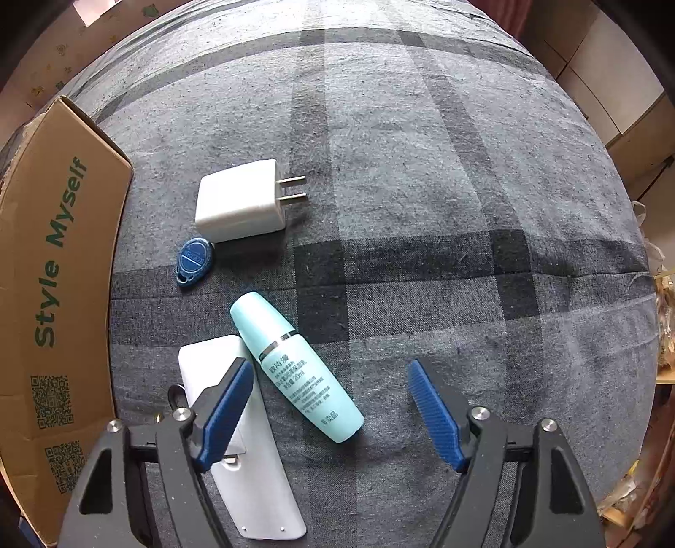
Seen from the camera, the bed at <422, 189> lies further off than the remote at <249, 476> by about 1.2 inches.
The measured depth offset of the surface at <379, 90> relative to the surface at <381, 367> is 1.4 inches.
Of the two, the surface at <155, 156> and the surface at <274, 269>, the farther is the surface at <155, 156>.
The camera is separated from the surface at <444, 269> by 5.3 inches.
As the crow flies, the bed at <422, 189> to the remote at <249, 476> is 7.7 inches.
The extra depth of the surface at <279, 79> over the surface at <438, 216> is 1.3 inches.
